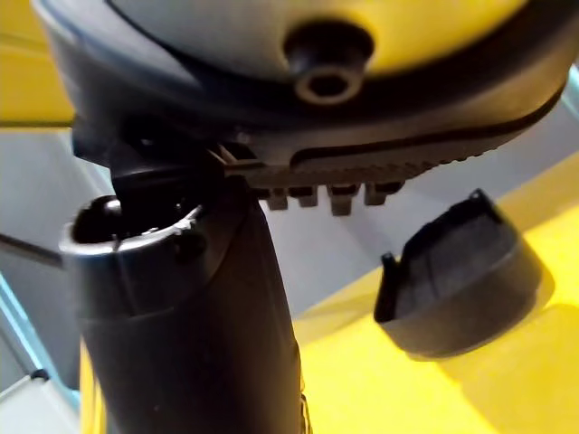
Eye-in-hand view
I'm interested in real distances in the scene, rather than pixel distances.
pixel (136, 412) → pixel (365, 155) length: 7.5 cm
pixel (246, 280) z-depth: 6.2 cm
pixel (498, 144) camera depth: 6.4 cm
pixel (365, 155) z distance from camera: 6.5 cm
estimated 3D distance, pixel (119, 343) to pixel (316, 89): 6.1 cm
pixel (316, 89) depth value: 5.0 cm
